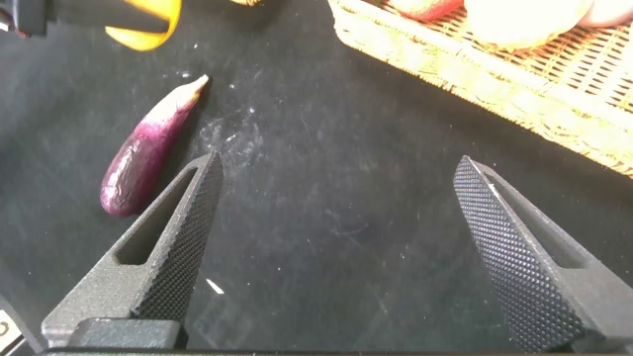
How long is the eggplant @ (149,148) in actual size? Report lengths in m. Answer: ~0.148 m
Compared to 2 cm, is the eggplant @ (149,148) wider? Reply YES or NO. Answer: YES
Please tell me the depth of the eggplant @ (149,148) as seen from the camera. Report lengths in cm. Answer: ~32.5 cm
